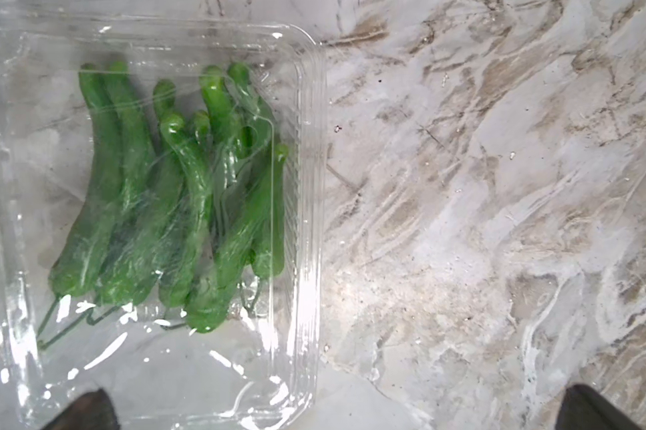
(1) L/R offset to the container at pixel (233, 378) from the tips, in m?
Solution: left: 0.064 metres
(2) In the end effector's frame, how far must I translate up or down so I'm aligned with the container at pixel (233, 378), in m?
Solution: down: 0.148 metres
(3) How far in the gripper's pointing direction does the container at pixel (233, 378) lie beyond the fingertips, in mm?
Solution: around 122 millimetres
